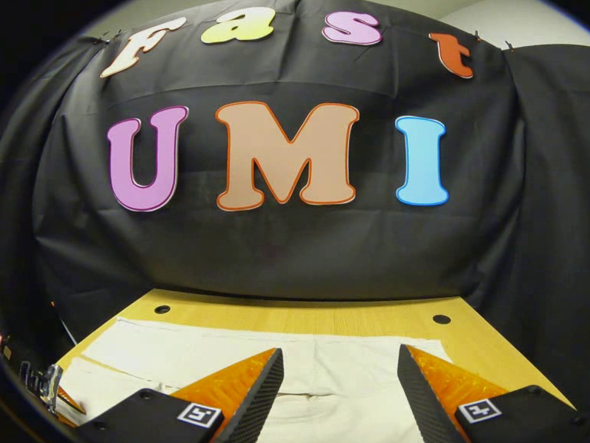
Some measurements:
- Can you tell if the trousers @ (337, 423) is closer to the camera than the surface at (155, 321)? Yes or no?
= yes
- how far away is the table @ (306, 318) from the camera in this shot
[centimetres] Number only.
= 56.9
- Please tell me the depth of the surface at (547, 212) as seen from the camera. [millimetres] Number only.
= 466
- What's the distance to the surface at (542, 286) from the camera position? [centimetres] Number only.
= 46.8
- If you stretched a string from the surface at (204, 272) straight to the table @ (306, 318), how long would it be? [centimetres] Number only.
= 29.4
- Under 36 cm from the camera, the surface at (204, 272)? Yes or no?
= no
